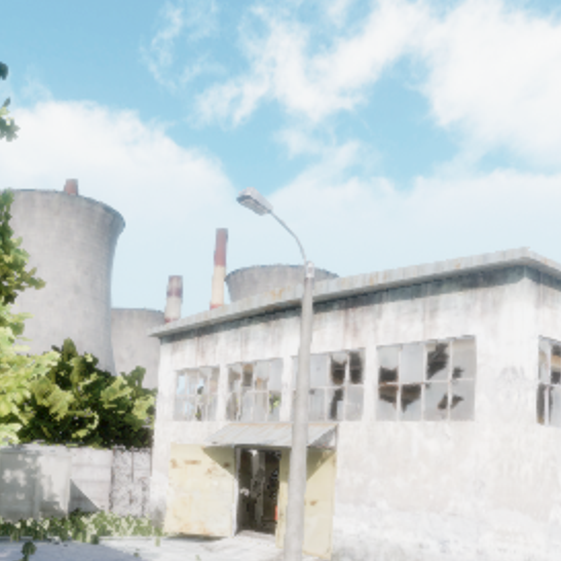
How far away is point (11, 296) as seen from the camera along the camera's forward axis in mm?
10574

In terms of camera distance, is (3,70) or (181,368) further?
(181,368)

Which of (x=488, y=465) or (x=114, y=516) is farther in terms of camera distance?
(x=114, y=516)

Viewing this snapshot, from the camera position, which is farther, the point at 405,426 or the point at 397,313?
the point at 397,313

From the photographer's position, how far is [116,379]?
4135 centimetres

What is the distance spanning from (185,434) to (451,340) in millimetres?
13933

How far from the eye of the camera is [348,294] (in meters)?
25.4

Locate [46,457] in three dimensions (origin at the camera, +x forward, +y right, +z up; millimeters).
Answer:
(28870, -11045, -8300)

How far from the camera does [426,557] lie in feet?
67.0

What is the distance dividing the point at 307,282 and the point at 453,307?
20.9 ft

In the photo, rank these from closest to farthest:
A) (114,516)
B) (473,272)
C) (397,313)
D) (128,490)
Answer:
(473,272) → (397,313) → (114,516) → (128,490)

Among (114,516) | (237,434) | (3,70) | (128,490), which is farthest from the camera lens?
(128,490)

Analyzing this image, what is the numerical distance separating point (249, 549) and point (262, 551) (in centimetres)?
62

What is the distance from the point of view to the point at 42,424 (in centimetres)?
3214

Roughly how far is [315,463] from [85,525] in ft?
36.9

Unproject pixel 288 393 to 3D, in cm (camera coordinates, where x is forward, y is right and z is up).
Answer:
(2647, 24, -461)

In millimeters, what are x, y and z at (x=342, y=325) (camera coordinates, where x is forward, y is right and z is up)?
(25263, 2105, -1837)

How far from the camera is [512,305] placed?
68.4ft

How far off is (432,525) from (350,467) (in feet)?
12.0

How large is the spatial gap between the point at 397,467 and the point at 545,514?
14.2ft

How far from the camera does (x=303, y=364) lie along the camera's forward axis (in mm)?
17226

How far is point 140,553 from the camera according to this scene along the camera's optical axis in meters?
22.4

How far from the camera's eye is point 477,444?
20348 mm
